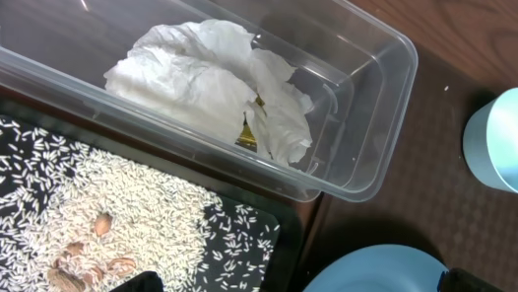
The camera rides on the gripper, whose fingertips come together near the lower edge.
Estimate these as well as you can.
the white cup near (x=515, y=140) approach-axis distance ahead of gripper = 0.30 m.
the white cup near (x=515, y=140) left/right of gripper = Right.
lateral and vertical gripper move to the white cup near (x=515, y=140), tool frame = 0.27 m right; 0.06 m down.
